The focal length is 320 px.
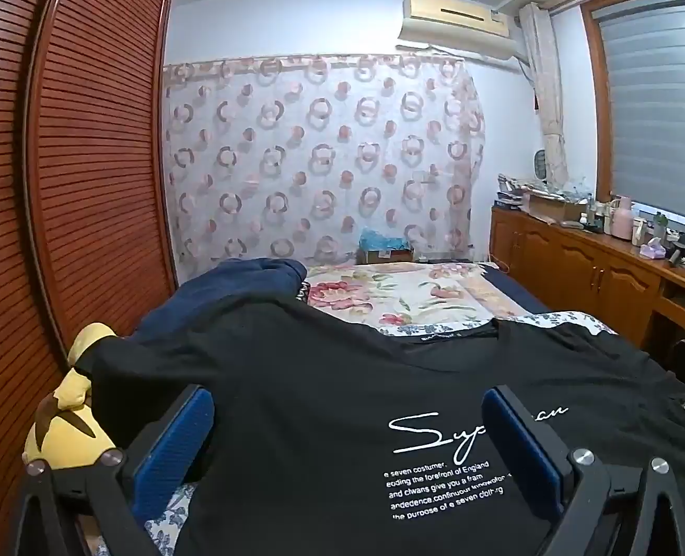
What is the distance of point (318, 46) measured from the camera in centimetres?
179.2

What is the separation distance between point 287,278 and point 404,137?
78.30 inches

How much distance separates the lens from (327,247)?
2.250 m

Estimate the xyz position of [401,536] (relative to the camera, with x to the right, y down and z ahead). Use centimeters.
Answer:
(4.0, 17.6, 16.5)

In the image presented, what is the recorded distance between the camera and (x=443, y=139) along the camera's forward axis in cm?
205.9

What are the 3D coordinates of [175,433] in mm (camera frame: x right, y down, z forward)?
(-50, 46, 79)

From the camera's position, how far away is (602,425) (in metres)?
0.229

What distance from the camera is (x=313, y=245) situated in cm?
223.6

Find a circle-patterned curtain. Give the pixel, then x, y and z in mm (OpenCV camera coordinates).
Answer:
[320,156], at (-149, -820, 2056)

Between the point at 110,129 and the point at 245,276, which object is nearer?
the point at 245,276

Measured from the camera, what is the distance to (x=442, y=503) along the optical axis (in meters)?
0.190

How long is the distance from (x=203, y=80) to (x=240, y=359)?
225.8cm

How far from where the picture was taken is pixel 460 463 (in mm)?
226

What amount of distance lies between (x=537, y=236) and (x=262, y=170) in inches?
72.49

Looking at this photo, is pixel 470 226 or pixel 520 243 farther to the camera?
pixel 470 226

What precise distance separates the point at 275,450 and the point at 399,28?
2.528 m

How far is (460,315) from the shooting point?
1102mm

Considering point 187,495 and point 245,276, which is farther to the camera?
point 245,276

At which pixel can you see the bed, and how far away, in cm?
(434, 292), 130.6 cm
